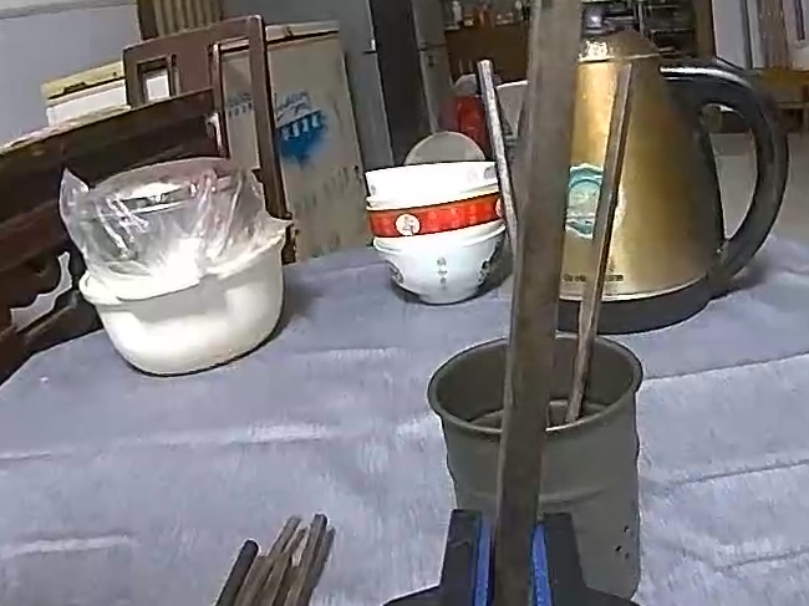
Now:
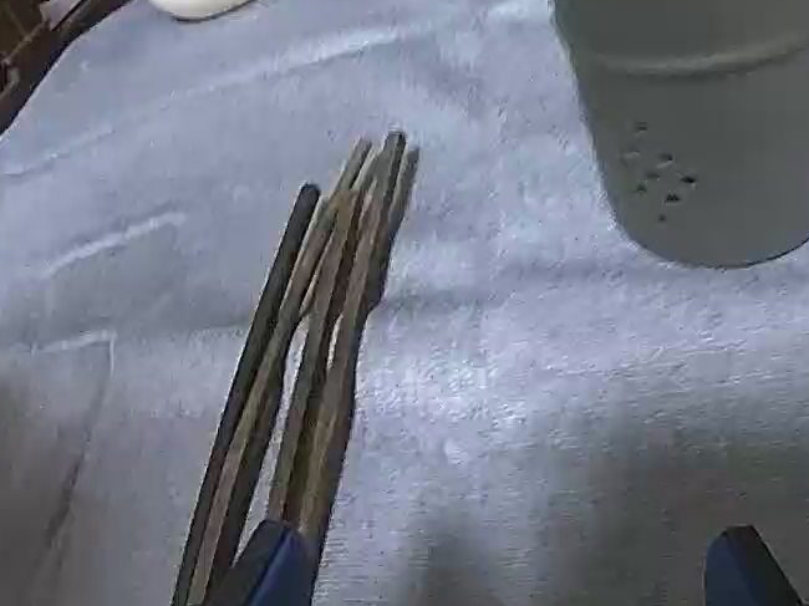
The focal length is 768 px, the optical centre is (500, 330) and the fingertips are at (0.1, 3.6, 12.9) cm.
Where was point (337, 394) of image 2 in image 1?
out of view
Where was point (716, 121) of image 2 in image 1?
[549, 534]
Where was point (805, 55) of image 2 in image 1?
[612, 493]
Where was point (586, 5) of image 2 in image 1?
[469, 458]
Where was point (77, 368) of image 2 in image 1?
out of view
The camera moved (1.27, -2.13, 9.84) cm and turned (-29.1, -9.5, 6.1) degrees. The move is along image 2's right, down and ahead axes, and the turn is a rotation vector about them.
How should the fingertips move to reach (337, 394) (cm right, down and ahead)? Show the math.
In image 1: out of view, so can't triangulate
Estimated depth ≈ 22.3 cm
Right of the camera = (x - centre x) * depth / focal length = (337 - 500) * 22.3 / 768 = -4.7 cm
Down from the camera = (y - centre y) * depth / focal length = (394 - 330) * 22.3 / 768 = 1.9 cm
Offset = (right, down, depth) - fingertips = (-4.7, 1.9, 22.3) - (0.1, 3.6, 12.9) = (-4.8, -1.7, 9.4) cm
Between the fingers? no
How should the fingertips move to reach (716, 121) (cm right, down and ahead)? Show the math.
In image 1: (549, 534)
Lens distortion: too large to triangulate
Estimated depth ≈ 17.2 cm
Right of the camera ≈ 5.1 cm
Down from the camera ≈ -5.0 cm
Offset = (right, down, depth) - fingertips = (5.1, -5.0, 17.2) - (0.1, 3.6, 12.9) = (5.0, -8.6, 4.3) cm
Between the fingers? no
